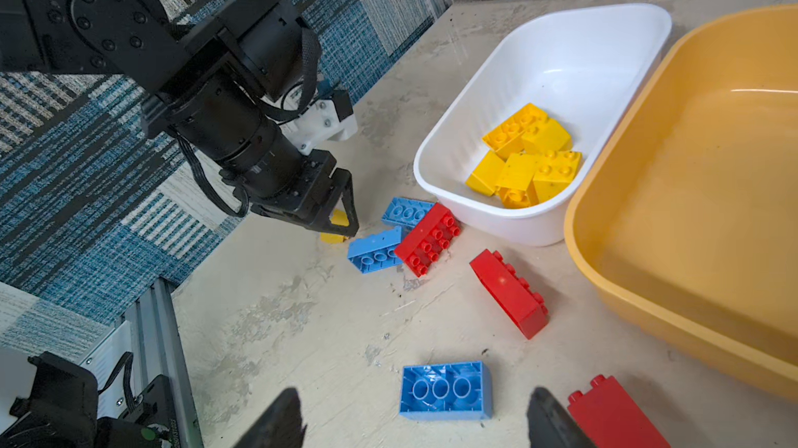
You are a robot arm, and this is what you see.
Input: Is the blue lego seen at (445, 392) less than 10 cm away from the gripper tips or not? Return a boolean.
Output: False
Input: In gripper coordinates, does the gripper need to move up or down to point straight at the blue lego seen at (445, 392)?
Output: Down
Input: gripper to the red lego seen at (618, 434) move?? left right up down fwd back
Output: Right 10.9 cm / down 9.5 cm / forward 5.8 cm
